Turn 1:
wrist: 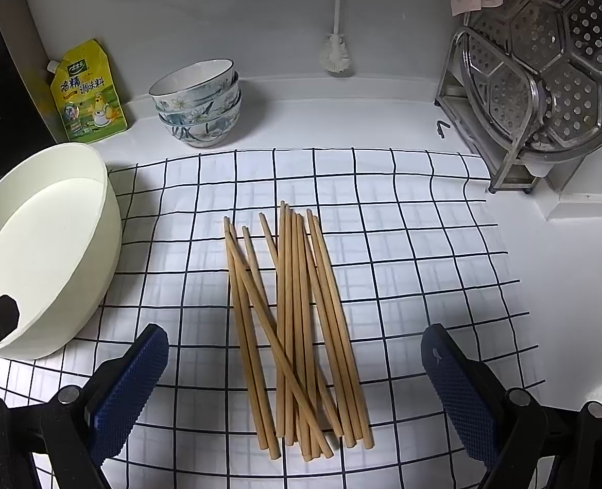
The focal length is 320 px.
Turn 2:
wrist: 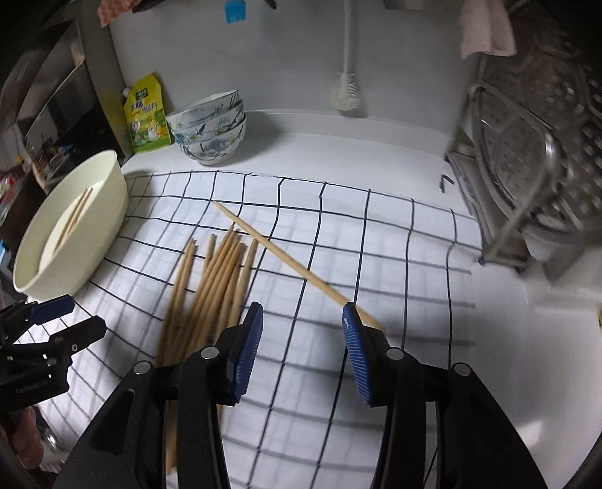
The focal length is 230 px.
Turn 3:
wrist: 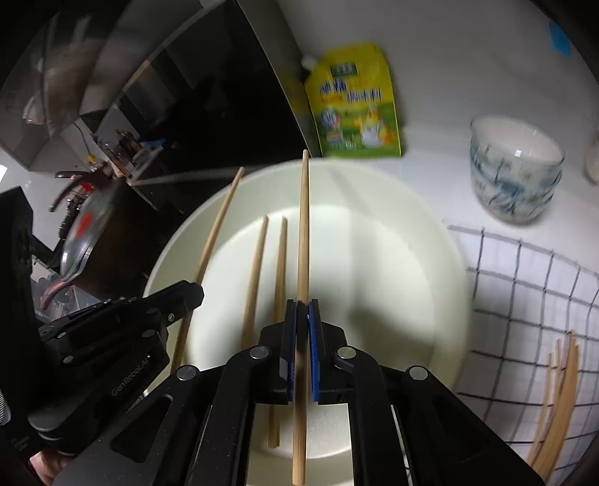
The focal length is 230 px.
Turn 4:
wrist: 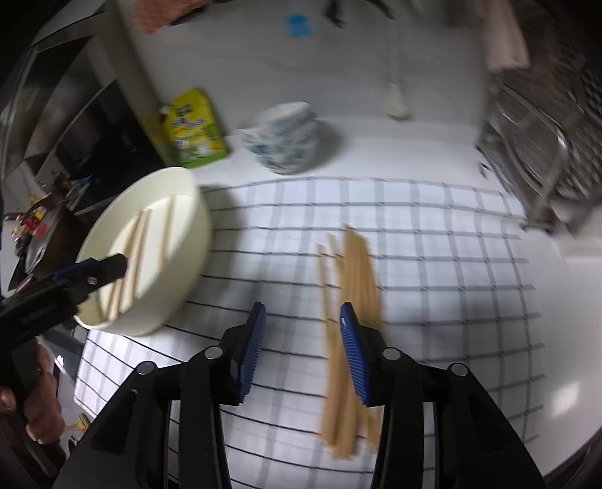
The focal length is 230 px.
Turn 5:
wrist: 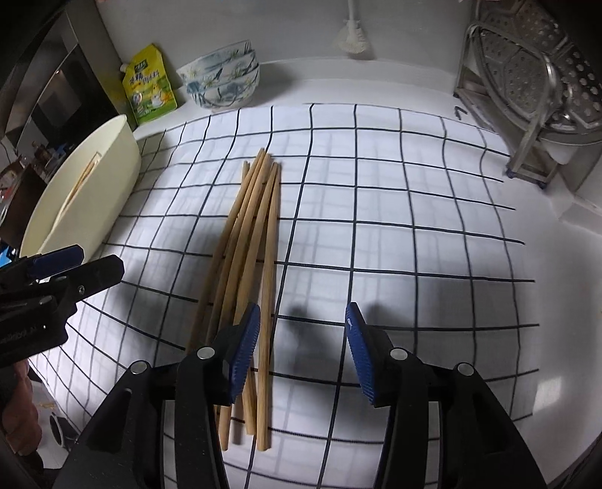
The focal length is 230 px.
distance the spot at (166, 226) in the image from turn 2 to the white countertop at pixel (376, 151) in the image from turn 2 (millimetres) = 332
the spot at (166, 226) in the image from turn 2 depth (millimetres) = 261
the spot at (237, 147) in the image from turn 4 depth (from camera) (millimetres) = 462
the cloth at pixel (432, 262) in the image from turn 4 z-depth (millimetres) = 241
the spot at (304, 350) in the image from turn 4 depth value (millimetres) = 221
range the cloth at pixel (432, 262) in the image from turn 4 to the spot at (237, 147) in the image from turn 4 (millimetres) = 449
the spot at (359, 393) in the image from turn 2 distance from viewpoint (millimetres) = 154
